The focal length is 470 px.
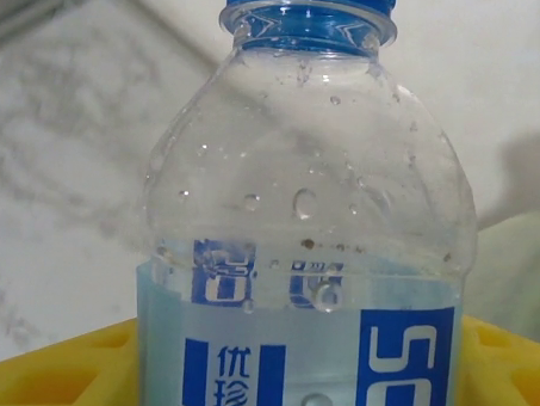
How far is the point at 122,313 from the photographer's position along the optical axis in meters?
0.402

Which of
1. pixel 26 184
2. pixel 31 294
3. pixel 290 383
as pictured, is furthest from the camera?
pixel 26 184

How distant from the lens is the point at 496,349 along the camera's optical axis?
0.076m

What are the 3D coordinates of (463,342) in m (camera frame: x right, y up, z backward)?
(0.033, -0.024, -0.079)

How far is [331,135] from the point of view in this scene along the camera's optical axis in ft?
0.251

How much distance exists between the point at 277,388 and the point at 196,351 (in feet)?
0.042

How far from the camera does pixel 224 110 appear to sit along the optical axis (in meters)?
0.082

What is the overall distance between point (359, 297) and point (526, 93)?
17.53 inches

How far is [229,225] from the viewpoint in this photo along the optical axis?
7.1 centimetres

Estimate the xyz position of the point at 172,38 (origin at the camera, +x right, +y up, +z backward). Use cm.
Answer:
(-11.8, 19.9, -56.8)

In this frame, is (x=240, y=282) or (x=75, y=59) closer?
(x=240, y=282)

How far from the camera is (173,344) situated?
70mm

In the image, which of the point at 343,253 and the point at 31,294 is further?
the point at 31,294

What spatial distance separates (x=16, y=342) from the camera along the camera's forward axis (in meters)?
0.360

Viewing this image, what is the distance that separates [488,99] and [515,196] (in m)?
0.129

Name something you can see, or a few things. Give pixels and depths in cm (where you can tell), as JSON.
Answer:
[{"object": "blue label", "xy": [405, 392], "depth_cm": 6.8}, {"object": "clear bottle", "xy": [304, 213]}]

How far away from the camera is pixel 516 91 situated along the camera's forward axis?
43.2cm
